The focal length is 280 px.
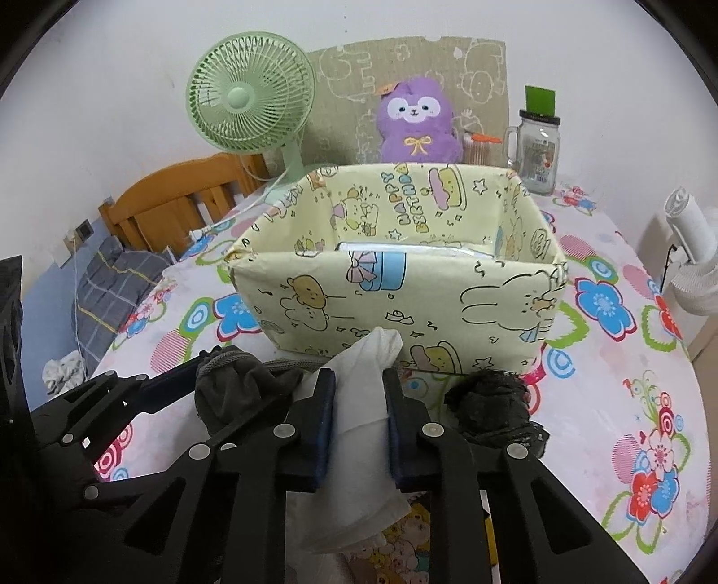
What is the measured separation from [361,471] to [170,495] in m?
0.058

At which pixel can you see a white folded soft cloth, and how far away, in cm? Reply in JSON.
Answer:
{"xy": [362, 404], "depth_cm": 9.7}

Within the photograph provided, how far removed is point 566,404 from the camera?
0.144 metres

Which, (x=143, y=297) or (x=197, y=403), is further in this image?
(x=143, y=297)

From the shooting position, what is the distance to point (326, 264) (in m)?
0.132

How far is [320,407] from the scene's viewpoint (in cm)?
9.0

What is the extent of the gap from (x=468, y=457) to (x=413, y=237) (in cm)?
23.5

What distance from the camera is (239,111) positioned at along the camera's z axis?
30.1 centimetres

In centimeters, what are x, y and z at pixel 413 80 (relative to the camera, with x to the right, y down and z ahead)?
(10.6, -42.8, 38.1)

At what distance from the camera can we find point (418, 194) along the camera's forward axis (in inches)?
9.34

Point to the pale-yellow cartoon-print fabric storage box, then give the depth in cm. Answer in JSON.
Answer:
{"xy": [399, 287], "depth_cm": 13.0}

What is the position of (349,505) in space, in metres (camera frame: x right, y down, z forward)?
(-0.002, 0.062, 0.071)

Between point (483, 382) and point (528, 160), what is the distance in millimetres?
395

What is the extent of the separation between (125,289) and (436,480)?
39.72 inches

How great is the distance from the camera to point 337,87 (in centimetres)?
43.2

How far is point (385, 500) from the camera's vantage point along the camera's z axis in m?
0.073

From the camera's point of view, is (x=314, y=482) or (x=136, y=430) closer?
(x=314, y=482)

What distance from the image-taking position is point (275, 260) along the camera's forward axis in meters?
0.140

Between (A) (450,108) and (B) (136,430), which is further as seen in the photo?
(A) (450,108)
